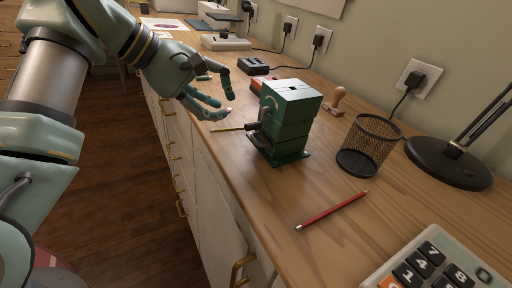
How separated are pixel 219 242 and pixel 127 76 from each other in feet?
8.674

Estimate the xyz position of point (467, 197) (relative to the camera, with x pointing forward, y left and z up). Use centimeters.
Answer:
(39.9, -40.4, -10.2)

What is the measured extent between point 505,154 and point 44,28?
0.816m

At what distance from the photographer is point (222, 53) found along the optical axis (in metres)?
0.886

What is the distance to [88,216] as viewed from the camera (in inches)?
44.69

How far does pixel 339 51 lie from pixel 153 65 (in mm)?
682

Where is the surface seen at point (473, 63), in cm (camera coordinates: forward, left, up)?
(47.5, -49.5, 18.3)

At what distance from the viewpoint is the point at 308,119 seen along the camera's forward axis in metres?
0.381

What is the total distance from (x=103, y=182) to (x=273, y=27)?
1.360 metres

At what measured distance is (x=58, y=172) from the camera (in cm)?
19.2

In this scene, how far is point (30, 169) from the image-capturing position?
0.174 meters

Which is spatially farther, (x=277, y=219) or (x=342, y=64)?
(x=342, y=64)

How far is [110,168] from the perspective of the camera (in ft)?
4.613

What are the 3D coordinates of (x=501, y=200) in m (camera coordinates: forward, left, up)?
(0.405, -0.477, -0.110)

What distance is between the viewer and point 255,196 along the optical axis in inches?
13.13

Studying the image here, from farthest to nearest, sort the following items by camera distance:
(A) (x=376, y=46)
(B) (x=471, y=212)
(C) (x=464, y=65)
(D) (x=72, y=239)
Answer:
(D) (x=72, y=239), (A) (x=376, y=46), (C) (x=464, y=65), (B) (x=471, y=212)

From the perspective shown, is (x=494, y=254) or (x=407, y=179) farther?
(x=407, y=179)

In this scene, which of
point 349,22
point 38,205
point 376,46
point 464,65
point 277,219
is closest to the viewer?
point 38,205

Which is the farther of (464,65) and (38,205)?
(464,65)

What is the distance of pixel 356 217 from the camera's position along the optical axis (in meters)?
0.329

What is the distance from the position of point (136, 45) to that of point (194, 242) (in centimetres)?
106.9

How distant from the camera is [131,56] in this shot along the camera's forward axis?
0.280 m

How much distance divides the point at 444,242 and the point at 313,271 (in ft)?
0.635
